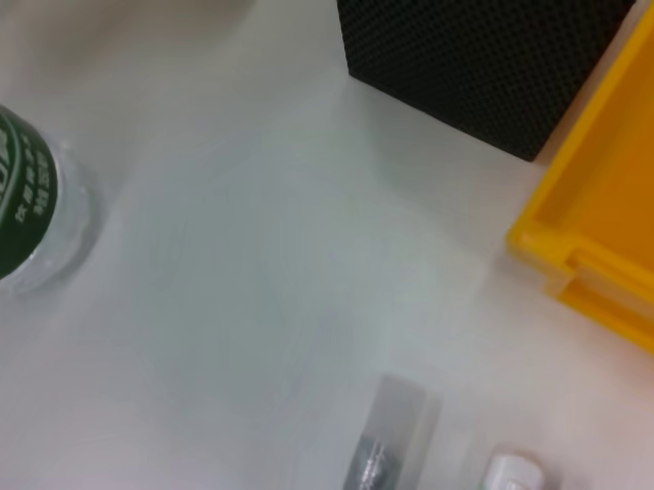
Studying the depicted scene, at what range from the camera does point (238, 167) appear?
0.214m

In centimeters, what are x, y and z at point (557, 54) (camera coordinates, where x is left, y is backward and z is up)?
(-5.1, -14.3, 4.4)

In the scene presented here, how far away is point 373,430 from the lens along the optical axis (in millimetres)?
192

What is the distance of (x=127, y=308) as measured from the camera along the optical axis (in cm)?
20.9

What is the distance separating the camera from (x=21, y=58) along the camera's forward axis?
23.2cm

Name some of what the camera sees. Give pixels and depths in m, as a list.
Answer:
- pen holder (480, 61): 0.162 m

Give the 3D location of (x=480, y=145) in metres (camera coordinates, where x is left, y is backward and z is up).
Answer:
(-0.049, -0.206, 0.034)

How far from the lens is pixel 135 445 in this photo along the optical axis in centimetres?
19.9

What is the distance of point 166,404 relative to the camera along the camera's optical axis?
0.201 meters

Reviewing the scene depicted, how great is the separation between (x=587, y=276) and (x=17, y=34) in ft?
0.713

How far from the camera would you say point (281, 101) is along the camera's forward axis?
218 millimetres

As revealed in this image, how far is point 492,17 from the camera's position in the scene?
144 mm

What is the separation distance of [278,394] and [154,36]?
0.137 meters

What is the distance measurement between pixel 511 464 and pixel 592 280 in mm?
70

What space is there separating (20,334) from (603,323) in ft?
0.599
